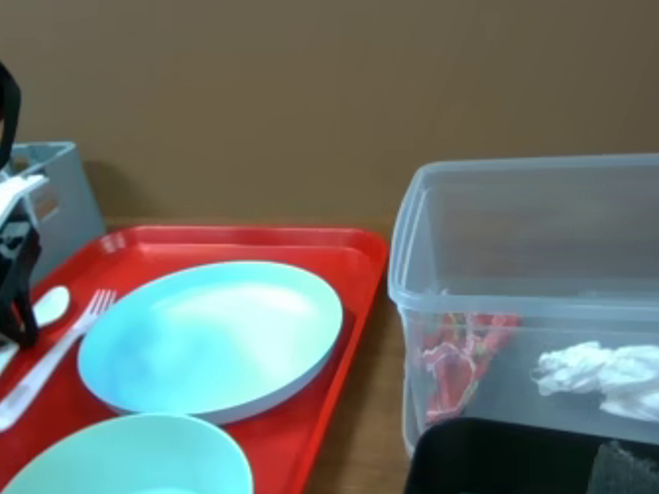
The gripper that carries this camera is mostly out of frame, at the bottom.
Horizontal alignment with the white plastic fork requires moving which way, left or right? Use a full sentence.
The lateral correction needed for the white plastic fork is to the left.
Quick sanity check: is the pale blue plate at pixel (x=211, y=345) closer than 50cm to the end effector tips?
yes
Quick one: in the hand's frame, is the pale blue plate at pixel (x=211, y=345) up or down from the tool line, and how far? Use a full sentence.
In the gripper's own frame, the vertical correction needed to align with the pale blue plate at pixel (x=211, y=345) is 18.6cm down.
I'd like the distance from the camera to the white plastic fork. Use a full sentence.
The z-distance from the camera to the white plastic fork is 41.1cm.
